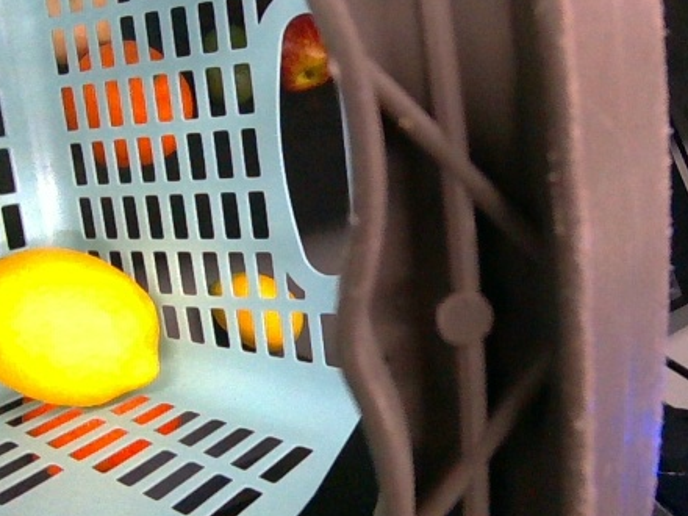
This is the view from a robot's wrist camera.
the point at (225, 498) distance from viewpoint: 24.1 cm
distance camera to the point at (258, 488): 24.3 cm
distance from camera to the point at (141, 455): 26.8 cm
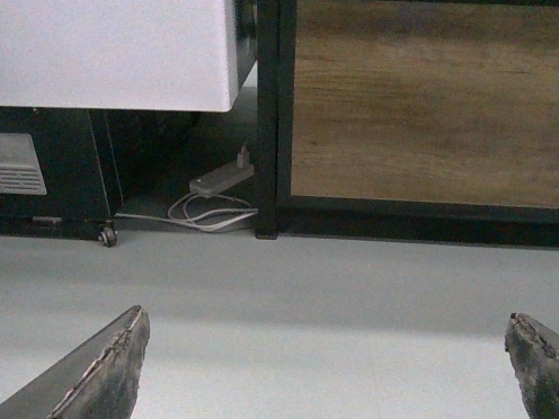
the point at (386, 104) distance from viewpoint: 91.3 cm
distance camera to the point at (441, 158): 94.9 cm
distance from camera to the point at (388, 37): 85.2 cm
